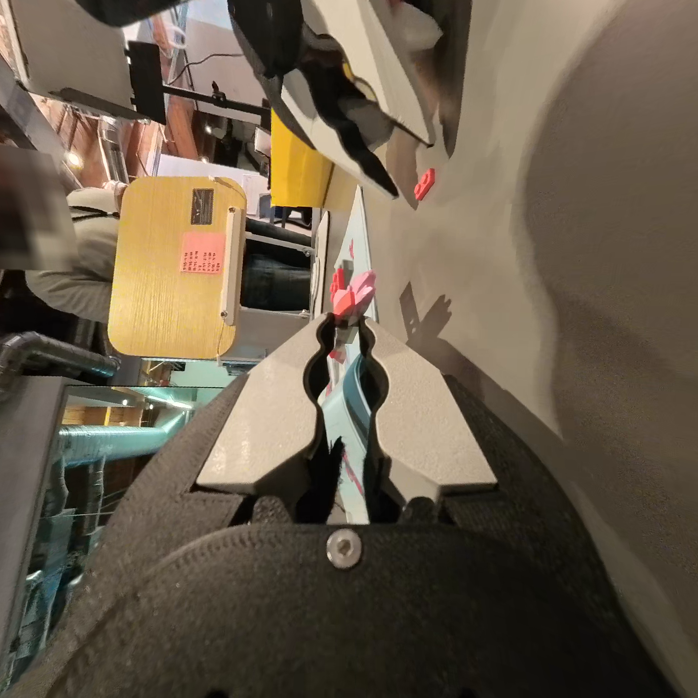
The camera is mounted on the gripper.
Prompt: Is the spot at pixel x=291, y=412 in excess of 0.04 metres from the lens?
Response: Yes.

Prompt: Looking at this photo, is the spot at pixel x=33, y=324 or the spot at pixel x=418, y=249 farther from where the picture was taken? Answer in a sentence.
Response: Of the pair the spot at pixel x=33, y=324 and the spot at pixel x=418, y=249, the one farther out is the spot at pixel x=33, y=324.

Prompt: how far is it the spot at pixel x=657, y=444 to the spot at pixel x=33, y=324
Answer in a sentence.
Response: Taking depth into account, the spot at pixel x=657, y=444 and the spot at pixel x=33, y=324 are 4.270 metres apart.

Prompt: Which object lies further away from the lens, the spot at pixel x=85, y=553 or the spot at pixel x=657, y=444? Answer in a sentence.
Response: Of the spot at pixel x=85, y=553 and the spot at pixel x=657, y=444, the more remote from the camera is the spot at pixel x=85, y=553.

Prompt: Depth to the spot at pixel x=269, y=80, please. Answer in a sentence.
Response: The camera is separated from the spot at pixel x=269, y=80 by 0.191 metres.

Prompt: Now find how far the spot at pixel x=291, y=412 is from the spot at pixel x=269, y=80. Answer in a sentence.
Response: The Euclidean distance from the spot at pixel x=269, y=80 to the spot at pixel x=291, y=412 measures 0.225 metres.

